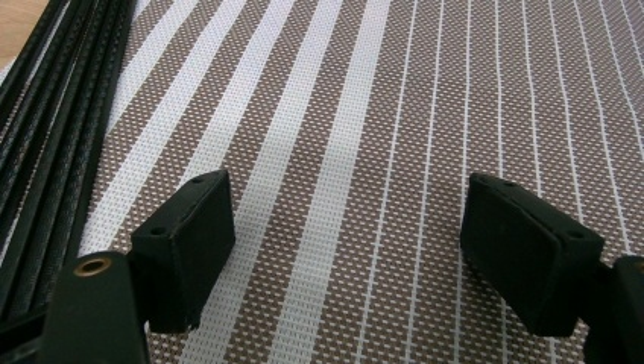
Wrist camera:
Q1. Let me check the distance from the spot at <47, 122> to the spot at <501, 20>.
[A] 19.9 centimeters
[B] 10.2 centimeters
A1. A

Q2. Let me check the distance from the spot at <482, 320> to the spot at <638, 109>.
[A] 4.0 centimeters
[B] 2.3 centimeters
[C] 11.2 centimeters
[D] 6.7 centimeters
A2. C

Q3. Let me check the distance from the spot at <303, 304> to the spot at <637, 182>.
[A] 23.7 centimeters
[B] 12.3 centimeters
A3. B

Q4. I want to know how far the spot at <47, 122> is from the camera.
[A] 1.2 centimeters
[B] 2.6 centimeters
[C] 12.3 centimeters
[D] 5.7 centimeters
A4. C

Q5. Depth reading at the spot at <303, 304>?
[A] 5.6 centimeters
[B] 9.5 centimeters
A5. B

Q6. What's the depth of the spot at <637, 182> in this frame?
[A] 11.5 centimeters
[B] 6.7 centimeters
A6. A

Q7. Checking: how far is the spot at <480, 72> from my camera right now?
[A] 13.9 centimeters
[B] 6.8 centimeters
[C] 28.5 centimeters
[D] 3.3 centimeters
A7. A

